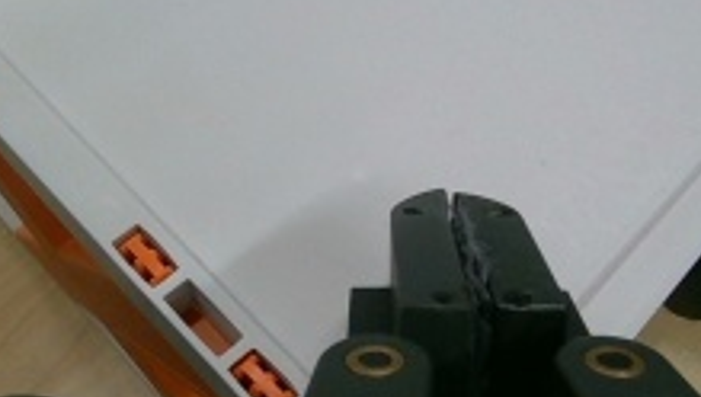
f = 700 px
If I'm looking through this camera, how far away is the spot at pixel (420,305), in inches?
3.0
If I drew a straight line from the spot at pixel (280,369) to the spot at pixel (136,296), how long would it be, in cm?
2.9
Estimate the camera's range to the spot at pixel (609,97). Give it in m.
0.134
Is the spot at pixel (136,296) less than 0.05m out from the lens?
no
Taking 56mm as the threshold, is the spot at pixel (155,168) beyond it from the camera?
yes
